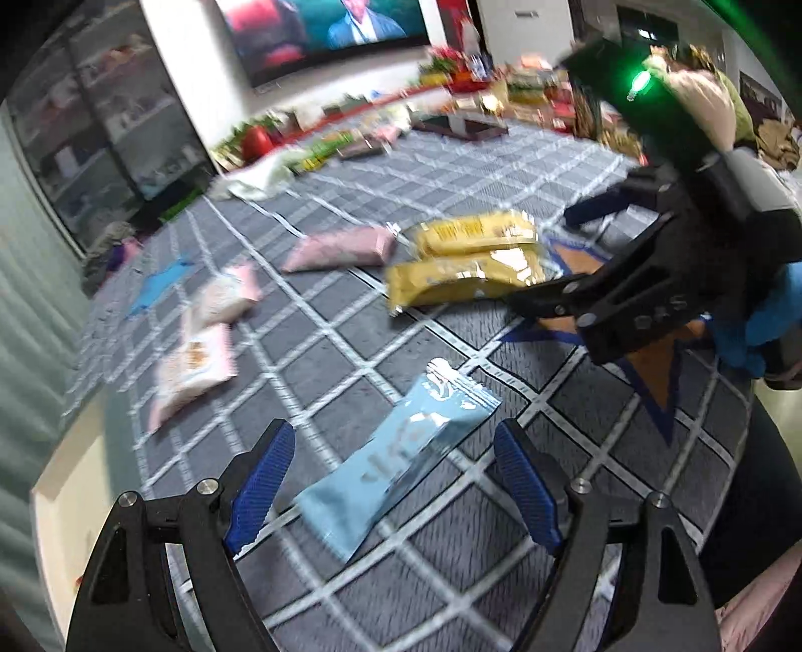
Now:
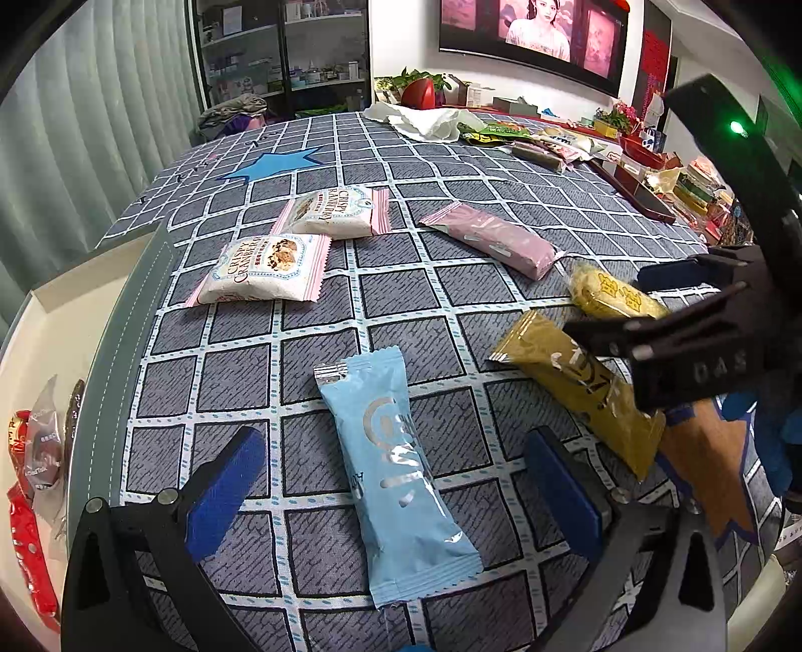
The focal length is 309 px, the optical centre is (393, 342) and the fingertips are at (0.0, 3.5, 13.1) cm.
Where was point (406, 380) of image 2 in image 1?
[317, 394]
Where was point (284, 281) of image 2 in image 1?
[207, 373]
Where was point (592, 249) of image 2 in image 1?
[430, 207]
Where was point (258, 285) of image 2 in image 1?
[191, 386]
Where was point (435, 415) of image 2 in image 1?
[348, 406]
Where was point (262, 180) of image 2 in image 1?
[160, 302]
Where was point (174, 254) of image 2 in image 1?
[125, 398]
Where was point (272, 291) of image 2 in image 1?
[202, 385]
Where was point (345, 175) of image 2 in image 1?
[216, 264]
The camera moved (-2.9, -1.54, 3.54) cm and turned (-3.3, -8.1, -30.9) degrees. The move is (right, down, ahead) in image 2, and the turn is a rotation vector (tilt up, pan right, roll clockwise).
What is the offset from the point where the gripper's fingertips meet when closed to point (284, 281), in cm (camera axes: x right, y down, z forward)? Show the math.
Match in image 1: (207, 373)
Lens distortion: too large to triangulate
Depth ≈ 14.6 cm
Right of the camera ≈ -5.5 cm
Down from the camera ≈ -3.0 cm
Offset = (right, down, depth) - fingertips = (-5.5, -3.0, 14.6) - (0.0, 3.5, 13.1) = (-5.5, -6.5, 1.5) cm
Between the fingers? no
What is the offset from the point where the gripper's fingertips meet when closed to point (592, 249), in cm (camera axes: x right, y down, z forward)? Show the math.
Match in image 1: (430, 207)
Lens distortion: too large to triangulate
Depth ≈ 18.8 cm
Right of the camera ≈ 14.9 cm
Down from the camera ≈ -6.9 cm
Offset = (right, down, depth) - fingertips = (14.9, -6.9, 18.8) - (0.0, 3.5, 13.1) = (14.9, -10.4, 5.7) cm
Between the fingers? no
